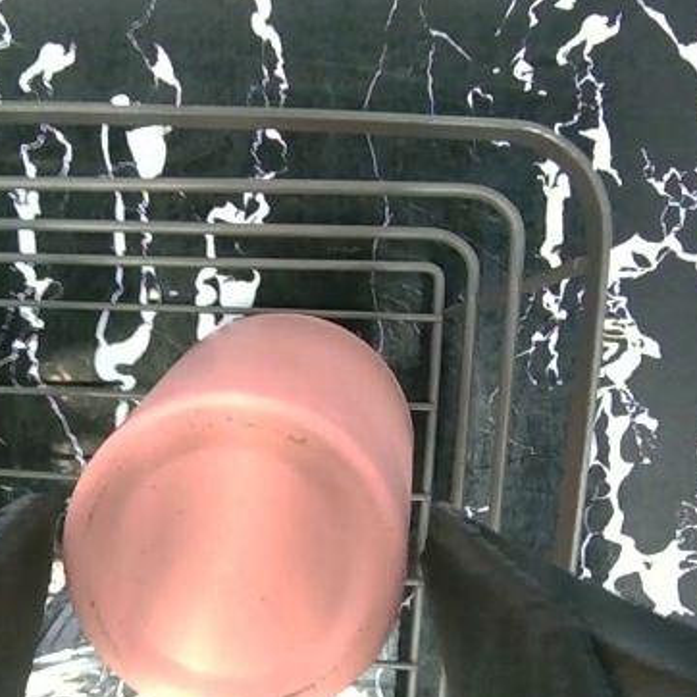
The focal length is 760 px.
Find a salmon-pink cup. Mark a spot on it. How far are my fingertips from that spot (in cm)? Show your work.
Where the fingertips would meet: pixel (231, 522), depth ≈ 14.9 cm
Salmon-pink cup: pixel (235, 540), depth ≈ 12.7 cm
Ahead = object depth - fingertip depth = 12.7 - 14.9 = -2.2 cm
Right of the fingertips ≈ 0.1 cm
Down from the fingertips ≈ 0.0 cm
Straight-line distance = √(ahead² + right² + down²) = √((-2.2)² + 0.1² + 0.0²) = 2.2 cm
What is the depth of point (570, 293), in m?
0.264
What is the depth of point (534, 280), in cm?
25.5
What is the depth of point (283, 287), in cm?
27.3
